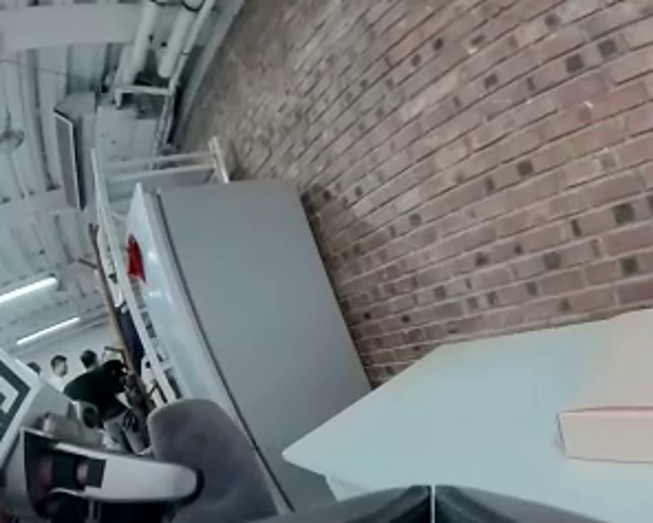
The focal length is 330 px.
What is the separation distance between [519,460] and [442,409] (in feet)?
0.815

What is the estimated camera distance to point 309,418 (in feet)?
3.505

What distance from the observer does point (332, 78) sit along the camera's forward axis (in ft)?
3.854

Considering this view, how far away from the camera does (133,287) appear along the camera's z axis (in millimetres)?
1400

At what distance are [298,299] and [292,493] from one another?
0.652 metres

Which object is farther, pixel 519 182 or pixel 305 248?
pixel 305 248

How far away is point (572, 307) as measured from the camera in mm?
651

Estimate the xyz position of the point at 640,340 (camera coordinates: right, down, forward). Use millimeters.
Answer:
(554, 126, 409)

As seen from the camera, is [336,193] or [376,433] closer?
[376,433]

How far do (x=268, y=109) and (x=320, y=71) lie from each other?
396 mm

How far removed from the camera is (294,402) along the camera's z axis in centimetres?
106.0

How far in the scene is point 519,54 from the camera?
25.99 inches

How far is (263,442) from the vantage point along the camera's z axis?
960 millimetres

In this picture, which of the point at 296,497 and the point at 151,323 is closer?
the point at 296,497

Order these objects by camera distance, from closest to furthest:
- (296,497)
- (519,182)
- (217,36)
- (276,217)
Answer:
(519,182)
(296,497)
(276,217)
(217,36)

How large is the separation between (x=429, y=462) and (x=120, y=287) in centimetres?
145.1

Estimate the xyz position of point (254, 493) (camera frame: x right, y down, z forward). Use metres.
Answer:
(-0.059, 0.156, 0.204)

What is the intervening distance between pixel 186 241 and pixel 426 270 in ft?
2.435

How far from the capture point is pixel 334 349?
1.212m

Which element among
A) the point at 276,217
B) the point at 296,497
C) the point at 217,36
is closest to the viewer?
the point at 296,497

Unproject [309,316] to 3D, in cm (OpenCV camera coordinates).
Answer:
(-6.3, 19.5, 120.6)

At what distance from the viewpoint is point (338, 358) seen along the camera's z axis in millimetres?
1207

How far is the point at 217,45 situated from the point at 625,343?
231.0 centimetres
